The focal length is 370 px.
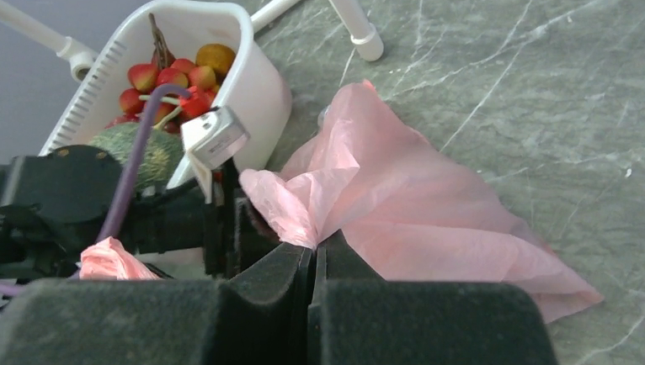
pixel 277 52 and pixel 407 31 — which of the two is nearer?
pixel 407 31

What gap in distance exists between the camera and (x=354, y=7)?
1.344 feet

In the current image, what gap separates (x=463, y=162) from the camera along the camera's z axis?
0.40 metres

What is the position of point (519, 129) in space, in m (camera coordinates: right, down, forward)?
(0.210, -0.057, 0.379)

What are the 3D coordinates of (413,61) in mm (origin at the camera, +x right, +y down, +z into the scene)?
(118, -157, 466)

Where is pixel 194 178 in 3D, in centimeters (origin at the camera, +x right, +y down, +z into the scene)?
(-11.4, -0.4, 32.8)

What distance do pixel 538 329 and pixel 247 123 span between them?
1.363 feet

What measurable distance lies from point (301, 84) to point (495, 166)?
0.30m

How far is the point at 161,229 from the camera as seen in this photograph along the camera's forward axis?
30.7cm

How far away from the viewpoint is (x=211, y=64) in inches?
20.19

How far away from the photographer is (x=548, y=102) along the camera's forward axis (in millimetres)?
374

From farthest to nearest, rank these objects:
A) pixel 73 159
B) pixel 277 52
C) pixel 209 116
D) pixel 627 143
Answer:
pixel 277 52 > pixel 627 143 > pixel 209 116 > pixel 73 159

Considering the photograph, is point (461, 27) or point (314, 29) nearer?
point (461, 27)

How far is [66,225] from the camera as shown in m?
0.23

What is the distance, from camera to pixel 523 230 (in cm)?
33.4

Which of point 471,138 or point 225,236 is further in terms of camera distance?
point 471,138

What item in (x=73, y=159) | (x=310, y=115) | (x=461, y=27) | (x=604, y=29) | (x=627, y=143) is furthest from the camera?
(x=310, y=115)

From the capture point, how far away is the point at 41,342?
0.101 ft

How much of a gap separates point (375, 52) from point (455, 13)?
0.12 meters

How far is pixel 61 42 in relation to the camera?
52.6 cm

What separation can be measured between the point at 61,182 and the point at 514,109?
16.26 inches

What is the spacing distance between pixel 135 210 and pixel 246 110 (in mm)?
170

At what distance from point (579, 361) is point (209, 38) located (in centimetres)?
56.6
